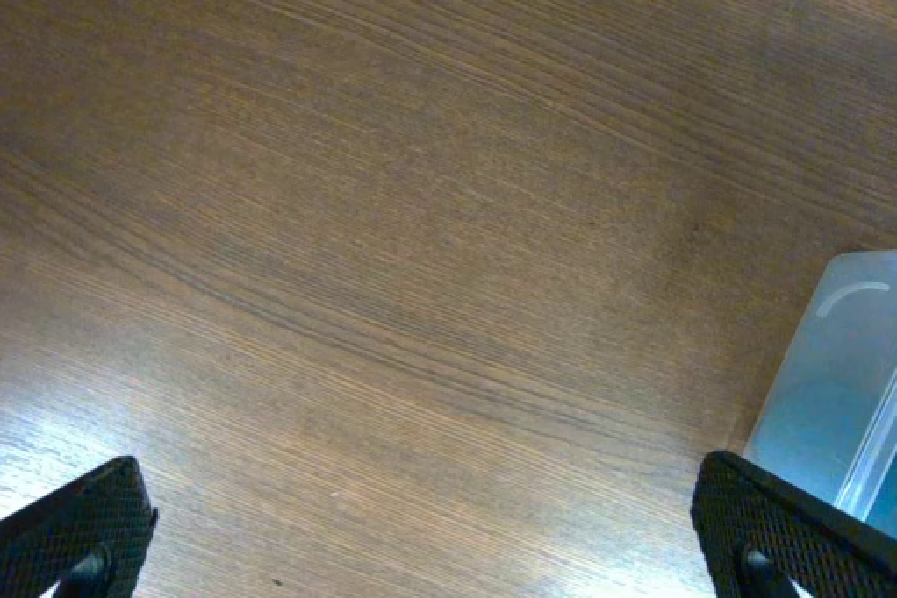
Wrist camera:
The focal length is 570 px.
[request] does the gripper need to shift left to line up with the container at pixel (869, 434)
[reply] No.
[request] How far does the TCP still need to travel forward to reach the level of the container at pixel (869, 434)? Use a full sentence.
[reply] Ignoring sideways offset, the container at pixel (869, 434) is ahead of the fingertips along the gripper's axis by 9.3 cm.
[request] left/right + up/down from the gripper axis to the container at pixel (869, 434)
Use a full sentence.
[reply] The in-plane displacement from the gripper axis to the container at pixel (869, 434) amounts to 16.5 cm to the right and 7.0 cm down.
